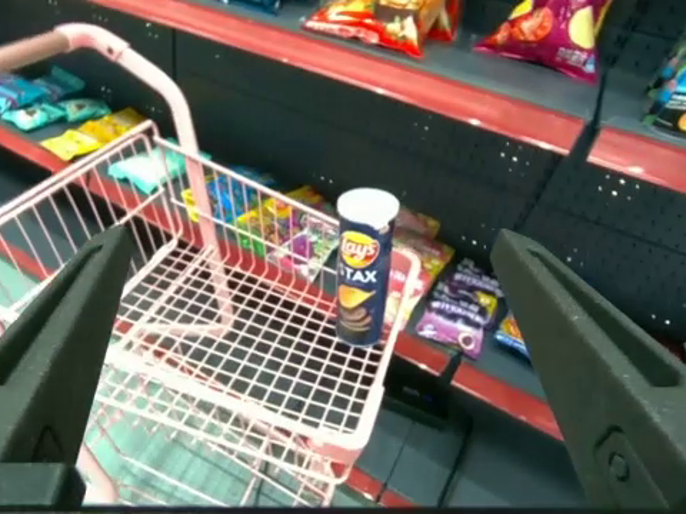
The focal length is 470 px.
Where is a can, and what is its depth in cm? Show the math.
Location: (363, 271)
Edge pixels: (337, 264), (388, 270)
Apparent size = √((388 - 337)² + (270 - 264)²) = 51 px
Physical size ≈ 6.2 cm
Distance from the camera = focal length × physical size / apparent size = 470 × 6.2 / 51 = 57.1 cm
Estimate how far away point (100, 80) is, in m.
1.260
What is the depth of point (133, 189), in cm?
95.6
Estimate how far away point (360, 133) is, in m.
0.959
